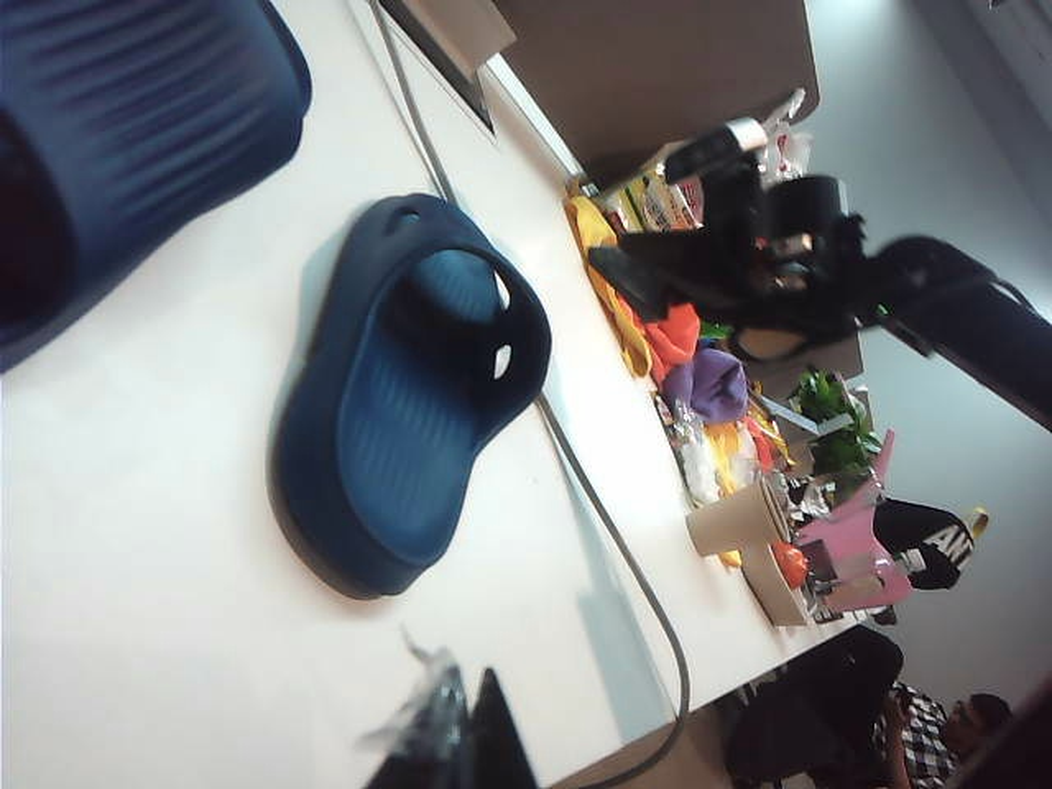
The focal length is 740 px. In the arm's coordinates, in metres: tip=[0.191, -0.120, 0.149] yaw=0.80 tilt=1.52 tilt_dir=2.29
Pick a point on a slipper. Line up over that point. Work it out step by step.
Slipper: pixel (403, 390)
Spot straight below the gripper: below the image
Gap right in the image ≈ 0.059 m
Gap up in the image ≈ 0.228 m
Image right, in the arm's axes = (cos(yaw), sin(yaw)) = (cos(0.80), sin(0.80)) = (0.697, 0.717)
Image up, in the arm's axes = (-sin(yaw), cos(yaw)) = (-0.717, 0.697)
Move = gap right × image right + gap up × image up = 0.059 × (0.697, 0.717) + 0.228 × (-0.717, 0.697) = (-0.122, 0.201) m
Target = tip + move = (0.191, -0.120) + (-0.122, 0.201) = (0.069, 0.081) m
Length of the move = √((-0.122)² + 0.201²) = 0.235 m
Lined up already (within 0.02 m)? 0.235 ≥ 0.02, so no
